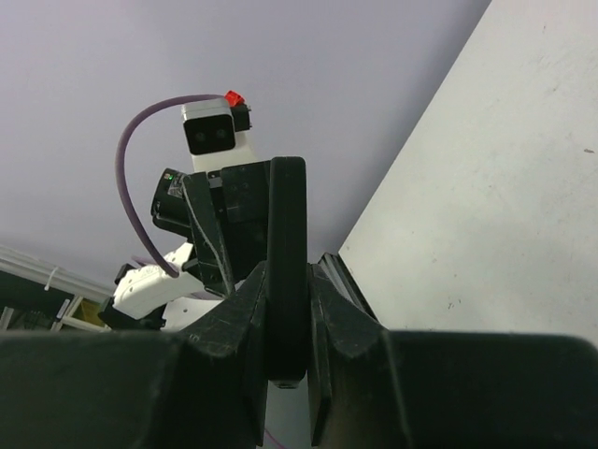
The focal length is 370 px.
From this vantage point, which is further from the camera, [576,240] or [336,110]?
[336,110]

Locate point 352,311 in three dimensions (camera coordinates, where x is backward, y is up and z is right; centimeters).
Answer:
(-9.3, -2.2, 1.4)

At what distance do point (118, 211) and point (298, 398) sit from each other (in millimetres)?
528

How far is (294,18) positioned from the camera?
69.4 centimetres

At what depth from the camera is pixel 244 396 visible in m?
0.061

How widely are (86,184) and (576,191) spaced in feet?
2.651

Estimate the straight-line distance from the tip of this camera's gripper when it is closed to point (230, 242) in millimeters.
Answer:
186

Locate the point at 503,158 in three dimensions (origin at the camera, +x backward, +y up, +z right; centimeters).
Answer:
(-50.5, 9.0, 28.6)

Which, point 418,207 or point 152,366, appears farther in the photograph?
point 418,207

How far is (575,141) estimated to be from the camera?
0.415m

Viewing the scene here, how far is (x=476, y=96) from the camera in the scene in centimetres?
61.6

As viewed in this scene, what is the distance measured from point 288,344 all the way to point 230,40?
0.708 metres

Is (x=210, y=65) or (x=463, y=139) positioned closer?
(x=463, y=139)

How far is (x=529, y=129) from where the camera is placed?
1.589 ft

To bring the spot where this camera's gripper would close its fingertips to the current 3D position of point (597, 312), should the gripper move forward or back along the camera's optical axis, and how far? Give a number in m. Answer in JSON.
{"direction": "forward", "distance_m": 0.177}

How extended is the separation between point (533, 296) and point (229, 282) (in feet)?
1.060

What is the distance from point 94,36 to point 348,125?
507 mm

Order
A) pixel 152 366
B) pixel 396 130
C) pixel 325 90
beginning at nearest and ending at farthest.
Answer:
pixel 152 366 < pixel 325 90 < pixel 396 130

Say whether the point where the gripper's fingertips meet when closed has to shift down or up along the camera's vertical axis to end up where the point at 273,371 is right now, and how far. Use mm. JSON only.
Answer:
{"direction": "down", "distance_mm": 23}

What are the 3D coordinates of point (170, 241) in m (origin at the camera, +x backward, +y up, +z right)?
(-0.815, -0.041, -0.281)

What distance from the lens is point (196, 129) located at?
0.313 m

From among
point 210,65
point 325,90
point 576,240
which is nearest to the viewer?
point 576,240

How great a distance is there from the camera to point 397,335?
0.113 ft

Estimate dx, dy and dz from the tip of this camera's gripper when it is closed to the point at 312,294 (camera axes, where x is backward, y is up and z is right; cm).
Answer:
(4.4, -0.2, 0.7)

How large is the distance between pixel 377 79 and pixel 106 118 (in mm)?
544

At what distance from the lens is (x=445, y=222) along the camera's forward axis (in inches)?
22.11

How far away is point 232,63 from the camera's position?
0.704m
